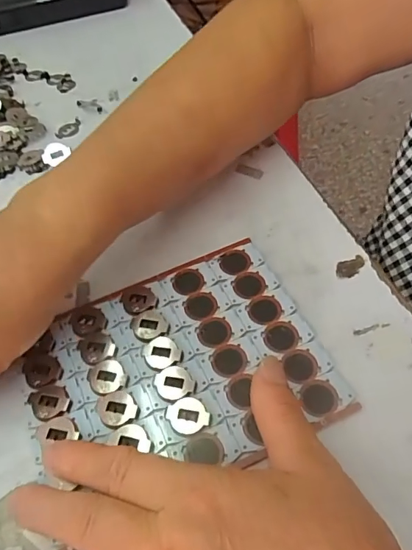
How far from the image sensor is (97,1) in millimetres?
449

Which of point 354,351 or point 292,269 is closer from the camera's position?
point 354,351

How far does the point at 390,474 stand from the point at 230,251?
142mm

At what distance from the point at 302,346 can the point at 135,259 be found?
0.362 ft

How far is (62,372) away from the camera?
22.8 cm

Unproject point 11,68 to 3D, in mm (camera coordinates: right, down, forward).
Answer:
(-174, -183, 400)

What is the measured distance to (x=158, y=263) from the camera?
26.6cm

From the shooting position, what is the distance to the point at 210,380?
0.222 metres

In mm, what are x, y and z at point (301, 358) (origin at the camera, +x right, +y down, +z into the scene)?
(48, 43, 225)

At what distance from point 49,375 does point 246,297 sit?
11.3cm

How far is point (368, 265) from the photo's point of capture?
10.06 inches

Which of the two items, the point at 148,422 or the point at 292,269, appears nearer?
the point at 148,422

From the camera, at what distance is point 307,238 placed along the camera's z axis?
0.271m

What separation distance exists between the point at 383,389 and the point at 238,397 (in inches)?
2.78

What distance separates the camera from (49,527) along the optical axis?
0.563ft

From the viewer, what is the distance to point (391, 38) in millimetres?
247

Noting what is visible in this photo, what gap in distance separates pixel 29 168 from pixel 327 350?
247 millimetres

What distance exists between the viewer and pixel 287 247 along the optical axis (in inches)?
10.56

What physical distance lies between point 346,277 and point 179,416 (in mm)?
121

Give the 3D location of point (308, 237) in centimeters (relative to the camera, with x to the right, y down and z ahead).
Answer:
(6.2, -2.1, 27.1)

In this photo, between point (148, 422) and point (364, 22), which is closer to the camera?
point (148, 422)
